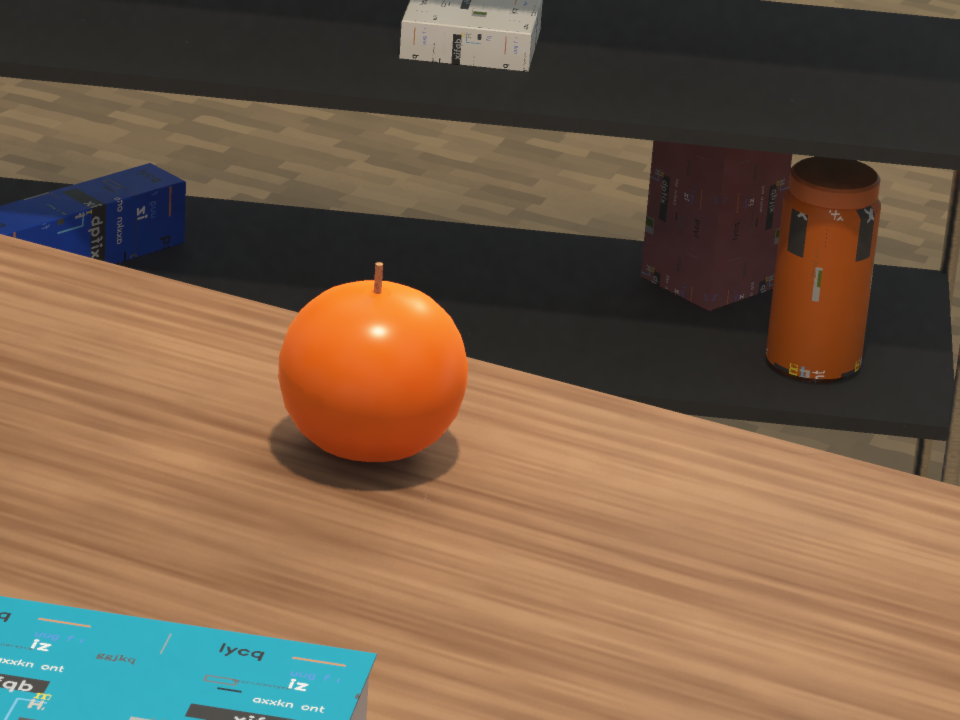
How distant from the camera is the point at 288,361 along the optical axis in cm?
111.5

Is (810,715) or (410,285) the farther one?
(410,285)

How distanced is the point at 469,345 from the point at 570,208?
1.202 meters

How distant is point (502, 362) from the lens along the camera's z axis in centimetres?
229.1

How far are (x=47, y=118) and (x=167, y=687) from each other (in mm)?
2731

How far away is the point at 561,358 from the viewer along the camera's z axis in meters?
2.302

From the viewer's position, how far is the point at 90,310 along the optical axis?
1222mm

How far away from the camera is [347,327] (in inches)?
43.46

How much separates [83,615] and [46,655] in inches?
0.93

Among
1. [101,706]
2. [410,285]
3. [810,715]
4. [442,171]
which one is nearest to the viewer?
[101,706]

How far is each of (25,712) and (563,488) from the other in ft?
0.847

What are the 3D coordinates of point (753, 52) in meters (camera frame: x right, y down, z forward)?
(0.182, -0.205, 2.302)

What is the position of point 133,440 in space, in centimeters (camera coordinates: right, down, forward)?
(-11.4, 2.6, 113.6)

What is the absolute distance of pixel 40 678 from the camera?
93.7 centimetres

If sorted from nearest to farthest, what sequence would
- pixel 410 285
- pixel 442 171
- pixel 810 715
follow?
pixel 810 715 < pixel 410 285 < pixel 442 171

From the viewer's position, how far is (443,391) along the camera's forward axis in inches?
43.71

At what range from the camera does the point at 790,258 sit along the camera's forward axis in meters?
2.260

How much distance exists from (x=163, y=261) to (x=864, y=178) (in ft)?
1.627

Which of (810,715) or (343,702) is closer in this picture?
(343,702)

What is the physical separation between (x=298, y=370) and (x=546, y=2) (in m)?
1.281

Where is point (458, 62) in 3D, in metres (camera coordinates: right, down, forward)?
(-0.014, -0.193, 2.245)

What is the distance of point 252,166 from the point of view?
11.625ft
